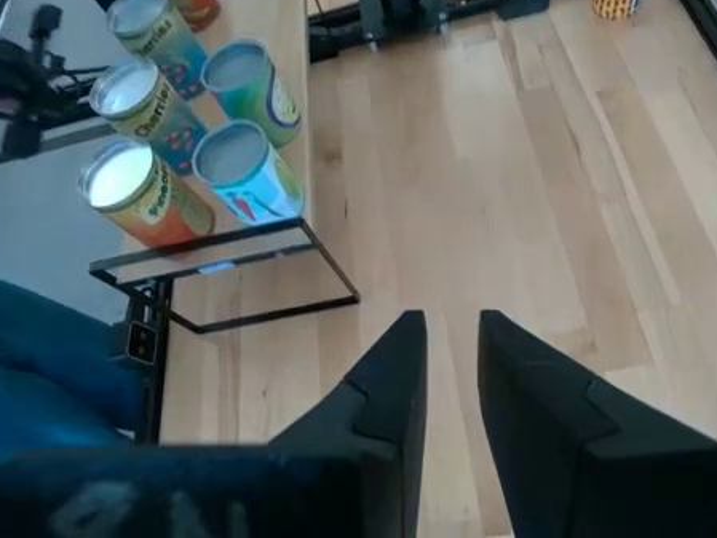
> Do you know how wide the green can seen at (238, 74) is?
About 5.6 cm across.
